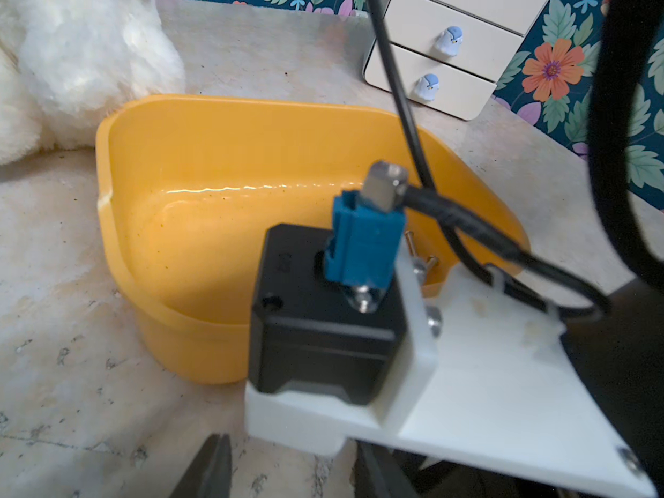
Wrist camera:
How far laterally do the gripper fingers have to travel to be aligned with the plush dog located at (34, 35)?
12.1 centimetres to the left to line up with the plush dog located at (34, 35).
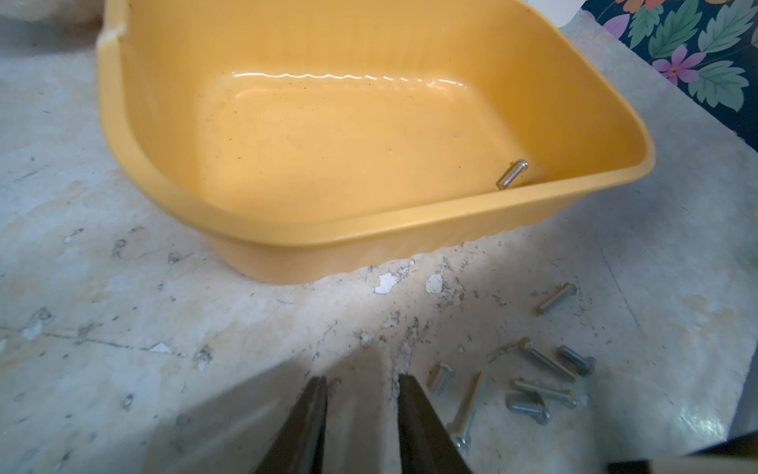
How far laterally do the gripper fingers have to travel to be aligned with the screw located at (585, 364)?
11.8 centimetres to the right to line up with the screw located at (585, 364).
